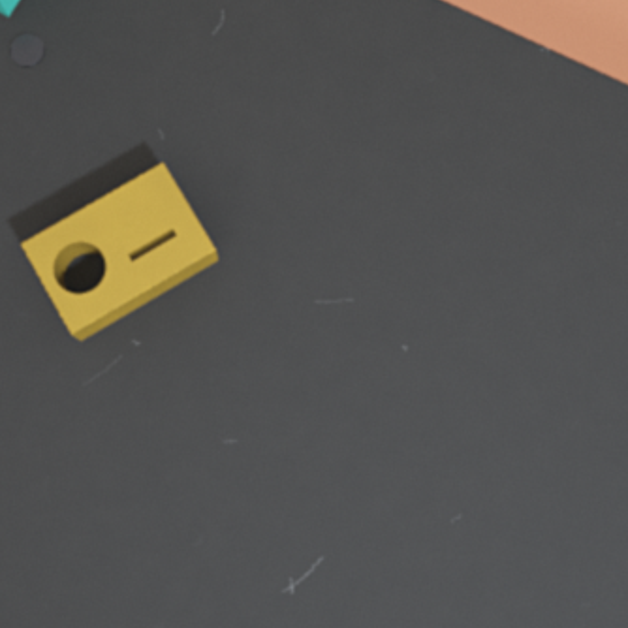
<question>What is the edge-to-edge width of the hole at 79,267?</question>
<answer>3 cm</answer>
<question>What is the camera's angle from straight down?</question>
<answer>8°</answer>
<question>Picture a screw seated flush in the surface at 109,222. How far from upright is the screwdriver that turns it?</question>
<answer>0°</answer>
